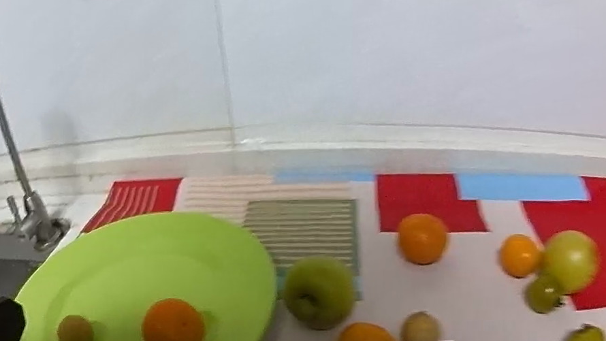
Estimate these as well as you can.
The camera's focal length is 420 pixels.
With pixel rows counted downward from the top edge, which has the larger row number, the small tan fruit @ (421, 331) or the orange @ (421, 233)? the small tan fruit
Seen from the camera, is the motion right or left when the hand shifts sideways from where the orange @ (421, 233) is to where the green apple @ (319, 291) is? left
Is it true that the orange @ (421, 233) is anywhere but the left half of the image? yes
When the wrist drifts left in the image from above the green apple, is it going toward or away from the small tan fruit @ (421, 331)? away from
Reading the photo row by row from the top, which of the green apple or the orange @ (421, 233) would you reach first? the orange
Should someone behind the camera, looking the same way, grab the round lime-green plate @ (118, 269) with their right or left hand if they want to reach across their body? right
